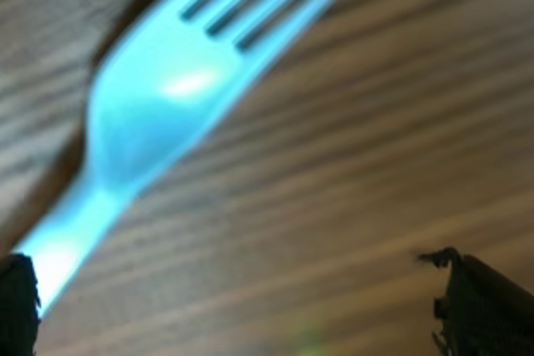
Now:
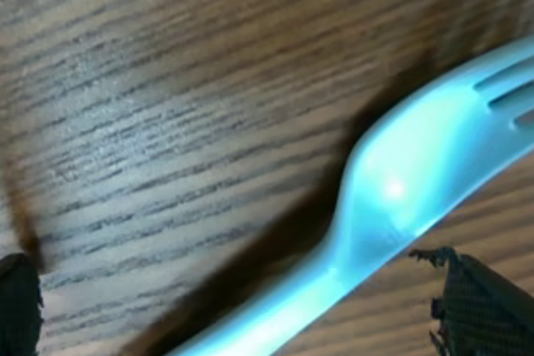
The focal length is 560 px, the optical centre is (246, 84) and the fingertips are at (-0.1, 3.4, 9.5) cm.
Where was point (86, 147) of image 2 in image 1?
out of view
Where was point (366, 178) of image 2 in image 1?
[105, 108]
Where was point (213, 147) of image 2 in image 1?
out of view
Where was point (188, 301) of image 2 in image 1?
[0, 232]
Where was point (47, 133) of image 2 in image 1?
out of view
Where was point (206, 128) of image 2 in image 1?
out of view
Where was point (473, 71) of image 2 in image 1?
[177, 2]
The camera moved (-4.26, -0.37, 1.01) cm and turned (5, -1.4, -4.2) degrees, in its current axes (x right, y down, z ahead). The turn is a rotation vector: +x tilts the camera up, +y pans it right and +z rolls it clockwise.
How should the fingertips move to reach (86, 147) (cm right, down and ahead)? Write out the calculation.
Same point in image 1: out of view, so can't triangulate
Depth by eye: about 8.8 cm
Right of the camera = (x - centre x) * depth / focal length = (86 - 246) * 8.8 / 560 = -2.5 cm
Down from the camera = (y - centre y) * depth / focal length = (147 - 84) * 8.8 / 560 = 1.0 cm
From the fingertips = (right, down, depth) - fingertips = (-2.5, 1.0, 8.8) - (-0.1, 3.4, 9.5) = (-2.4, -2.4, -0.7) cm
Between the fingers? no
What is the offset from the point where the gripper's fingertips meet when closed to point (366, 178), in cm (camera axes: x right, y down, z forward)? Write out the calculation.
Same point in image 1: (105, 108)
Lens distortion: small
Without the rotation = (105, 108) rotated by (-5, 1.4, 4.2) degrees = (115, 147)
Shift in x = 115 - 366 = -251 px
Pixels from centre = 115 - 246 = -131 px
Depth = (focal length * move right - pixels from centre * move ahead) / shift = (560 * (-4.26) - (-131) * 1.01) / (-251) = (-2385.6 - (-132.31)) / (-251) = -2253.29 / (-251) = 9.0 cm
Right of the camera = (x - centre x) * depth / focal length = (366 - 246) * 9.0 / 560 = 1.9 cm
Down from the camera = (y - centre y) * depth / focal length = (178 - 84) * 9.0 / 560 = 1.5 cm
From the fingertips = (right, down, depth) - fingertips = (1.9, 1.5, 9.0) - (-0.1, 3.4, 9.5) = (2.0, -1.9, -0.5) cm
Between the fingers? no
